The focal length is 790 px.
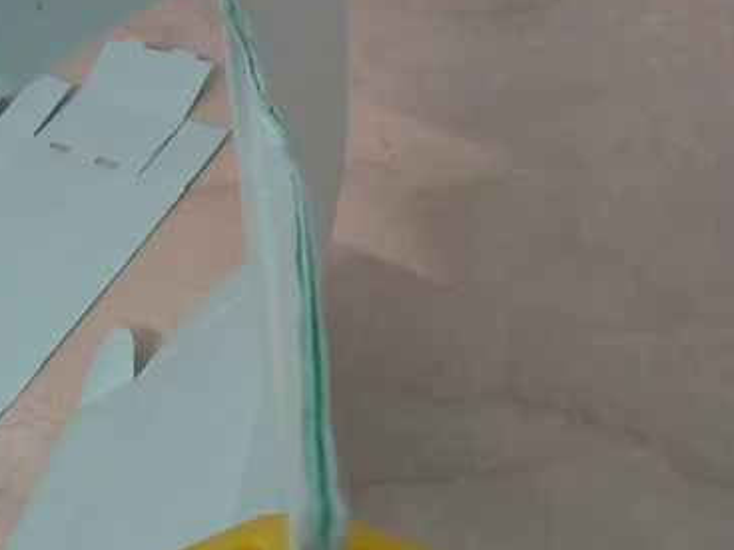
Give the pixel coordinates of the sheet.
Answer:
[274,184]

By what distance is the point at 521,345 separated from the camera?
1.052 ft

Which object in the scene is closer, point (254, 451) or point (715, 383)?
point (715, 383)

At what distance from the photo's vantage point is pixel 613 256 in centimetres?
33.6

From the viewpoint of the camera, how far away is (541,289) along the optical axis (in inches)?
13.15

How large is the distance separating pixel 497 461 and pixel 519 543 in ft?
0.10

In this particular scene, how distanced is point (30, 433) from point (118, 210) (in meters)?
0.13

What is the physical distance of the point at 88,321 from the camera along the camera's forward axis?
38.2cm

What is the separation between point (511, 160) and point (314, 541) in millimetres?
320

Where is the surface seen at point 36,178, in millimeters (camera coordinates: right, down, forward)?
(-201, -59, 462)

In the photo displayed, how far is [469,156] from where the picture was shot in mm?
388

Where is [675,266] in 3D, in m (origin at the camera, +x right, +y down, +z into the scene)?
(0.123, -0.004, 0.326)

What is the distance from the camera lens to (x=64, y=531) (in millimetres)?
315

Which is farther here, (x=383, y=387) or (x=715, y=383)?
(x=383, y=387)

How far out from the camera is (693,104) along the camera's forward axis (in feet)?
1.23

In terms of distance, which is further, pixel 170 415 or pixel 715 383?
pixel 170 415

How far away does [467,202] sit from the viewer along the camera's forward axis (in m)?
0.37

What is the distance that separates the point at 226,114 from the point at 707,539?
1.068 feet
